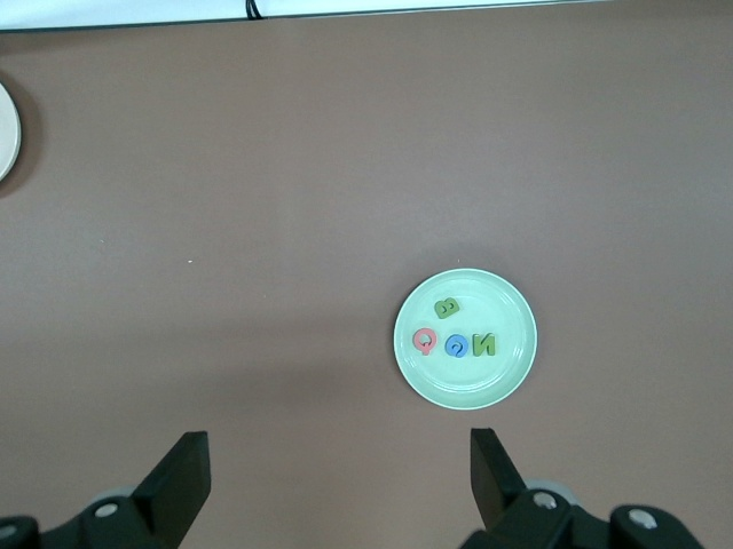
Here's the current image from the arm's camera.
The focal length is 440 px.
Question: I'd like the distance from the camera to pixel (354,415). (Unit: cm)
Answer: 64.4 centimeters

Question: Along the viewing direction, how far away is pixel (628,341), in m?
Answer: 0.631 meters

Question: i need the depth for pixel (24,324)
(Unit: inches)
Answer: 25.6 inches

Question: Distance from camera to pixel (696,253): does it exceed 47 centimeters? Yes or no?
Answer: yes

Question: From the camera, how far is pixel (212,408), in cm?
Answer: 64.8 centimeters

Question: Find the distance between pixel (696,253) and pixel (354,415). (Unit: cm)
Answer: 54.2 centimeters

